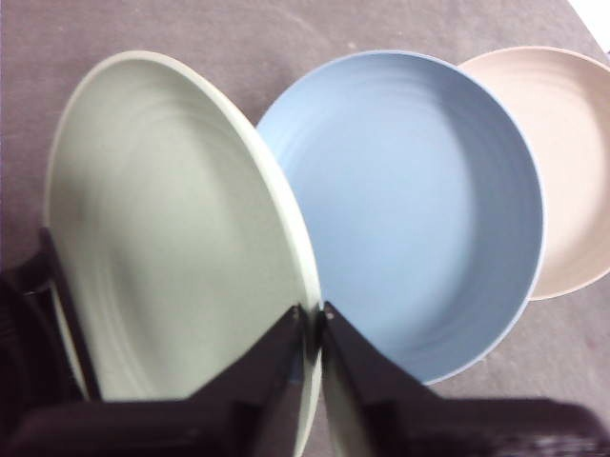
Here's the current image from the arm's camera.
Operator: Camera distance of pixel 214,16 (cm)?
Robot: around 43.0 cm
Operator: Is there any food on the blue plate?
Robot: No, the blue plate is empty.
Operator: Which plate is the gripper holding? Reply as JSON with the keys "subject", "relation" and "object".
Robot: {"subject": "green plate", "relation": "held in", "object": "gripper"}
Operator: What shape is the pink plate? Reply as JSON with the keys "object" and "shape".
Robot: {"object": "pink plate", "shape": "round"}
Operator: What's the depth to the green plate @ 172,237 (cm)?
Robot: around 17.7 cm
